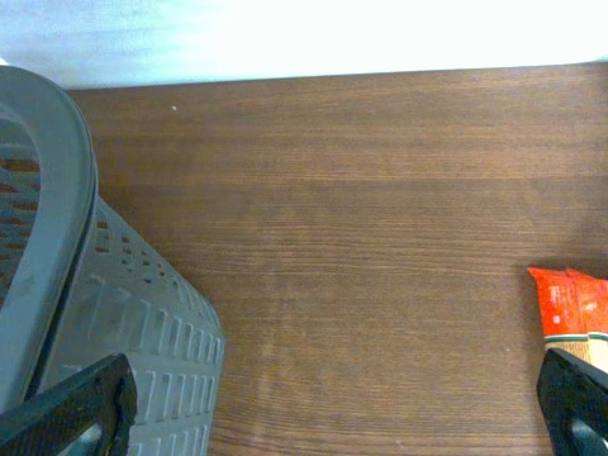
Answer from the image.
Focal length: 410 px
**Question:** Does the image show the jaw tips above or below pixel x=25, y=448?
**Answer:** Above.

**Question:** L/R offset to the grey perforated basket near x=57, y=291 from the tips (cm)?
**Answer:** Left 9.5 cm.

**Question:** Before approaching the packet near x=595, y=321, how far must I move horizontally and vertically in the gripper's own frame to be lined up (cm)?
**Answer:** Right 21.7 cm and down 14.9 cm.

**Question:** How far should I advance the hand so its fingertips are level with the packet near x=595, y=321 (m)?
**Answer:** 0.205 m.

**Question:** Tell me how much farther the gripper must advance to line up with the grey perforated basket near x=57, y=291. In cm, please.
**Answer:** 4.4 cm.

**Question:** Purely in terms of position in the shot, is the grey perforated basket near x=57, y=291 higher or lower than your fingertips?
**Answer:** Higher.

